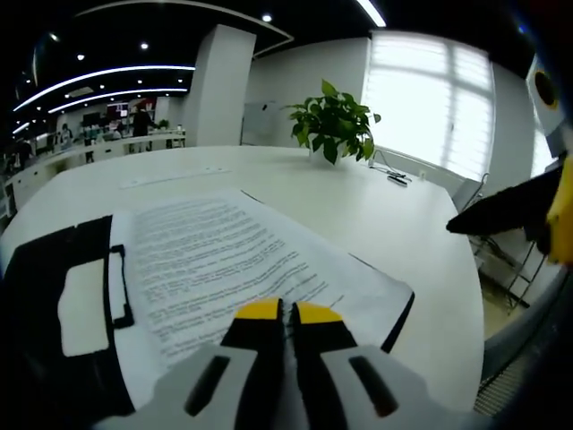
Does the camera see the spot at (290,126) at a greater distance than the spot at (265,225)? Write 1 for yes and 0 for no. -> 1
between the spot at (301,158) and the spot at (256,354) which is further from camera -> spot at (301,158)
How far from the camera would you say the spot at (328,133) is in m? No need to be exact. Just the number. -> 0.68
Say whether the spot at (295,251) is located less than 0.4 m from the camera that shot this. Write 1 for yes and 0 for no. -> 1
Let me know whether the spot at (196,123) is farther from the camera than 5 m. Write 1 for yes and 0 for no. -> 0
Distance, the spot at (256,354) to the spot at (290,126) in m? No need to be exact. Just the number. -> 3.13
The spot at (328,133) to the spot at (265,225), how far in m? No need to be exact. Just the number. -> 0.60
